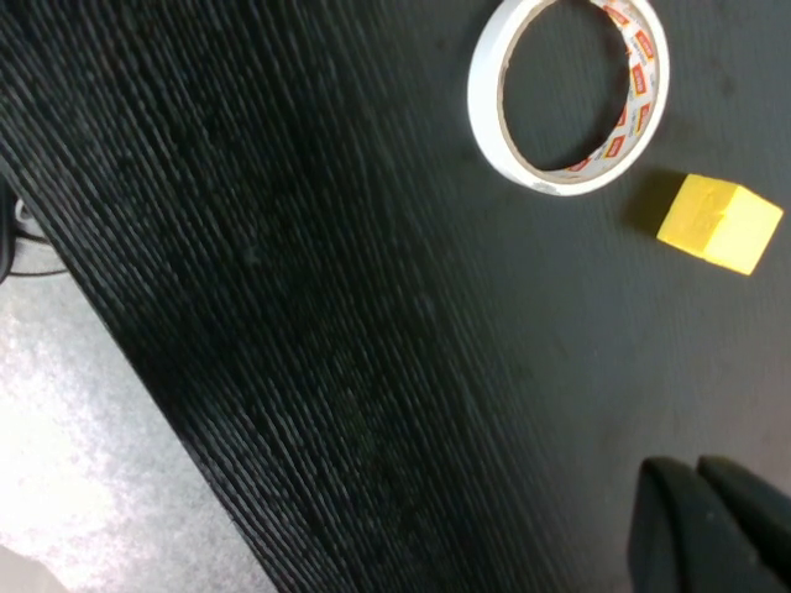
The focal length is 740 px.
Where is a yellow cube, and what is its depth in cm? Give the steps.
Pixel: (718, 221)
Edges: (702, 258), (739, 184)
Apparent size = √((739 − 702)² + (258 − 184)²) = 83 px
Actual size ≈ 4.1 cm
Distance = focal length × actual size ÷ apparent size = 740 × 4.1 ÷ 83 = 36.6 cm
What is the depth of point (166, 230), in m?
0.310
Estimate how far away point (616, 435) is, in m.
0.457
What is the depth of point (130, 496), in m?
1.067
